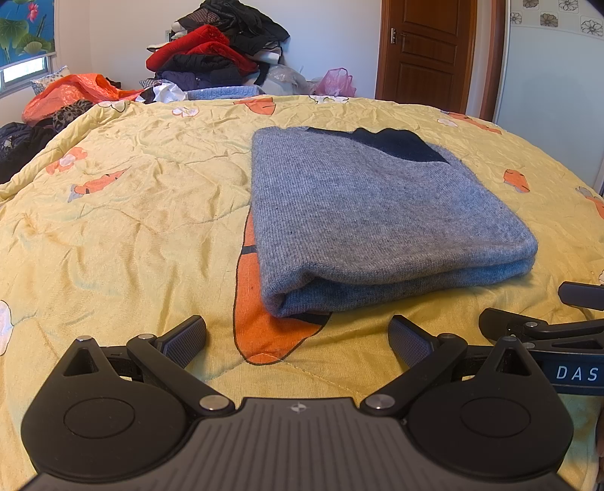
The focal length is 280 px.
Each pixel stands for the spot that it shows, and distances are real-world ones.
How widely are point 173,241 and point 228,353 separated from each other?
0.348ft

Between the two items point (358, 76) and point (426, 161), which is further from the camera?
point (358, 76)

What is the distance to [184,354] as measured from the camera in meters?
0.114

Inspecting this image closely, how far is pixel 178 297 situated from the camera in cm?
16.2

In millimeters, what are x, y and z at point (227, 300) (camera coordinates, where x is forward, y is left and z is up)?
(162, 41, -29)

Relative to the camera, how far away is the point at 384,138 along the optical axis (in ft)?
0.988

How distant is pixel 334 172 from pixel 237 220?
0.086 metres

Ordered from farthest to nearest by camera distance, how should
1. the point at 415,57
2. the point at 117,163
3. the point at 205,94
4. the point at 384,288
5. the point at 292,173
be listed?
the point at 415,57 → the point at 205,94 → the point at 117,163 → the point at 292,173 → the point at 384,288

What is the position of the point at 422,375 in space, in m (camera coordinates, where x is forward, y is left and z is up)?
(0.069, -0.036, -0.035)

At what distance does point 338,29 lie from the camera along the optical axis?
67.66 inches

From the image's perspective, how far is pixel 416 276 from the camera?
0.148 meters

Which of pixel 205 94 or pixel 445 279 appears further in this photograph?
pixel 205 94

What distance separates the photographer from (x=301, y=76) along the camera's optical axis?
164.0 centimetres

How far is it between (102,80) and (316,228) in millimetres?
1021

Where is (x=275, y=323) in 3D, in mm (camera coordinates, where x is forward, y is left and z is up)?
(152, 12, -39)

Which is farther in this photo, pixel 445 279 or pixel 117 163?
pixel 117 163

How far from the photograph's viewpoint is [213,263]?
0.186 m

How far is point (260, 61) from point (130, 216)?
6.015 ft

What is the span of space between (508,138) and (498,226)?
2.005ft

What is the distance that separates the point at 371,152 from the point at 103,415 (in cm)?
26.7

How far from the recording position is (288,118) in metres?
0.480

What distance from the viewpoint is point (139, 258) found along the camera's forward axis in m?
0.185

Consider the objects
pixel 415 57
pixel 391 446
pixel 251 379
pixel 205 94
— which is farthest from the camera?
pixel 415 57
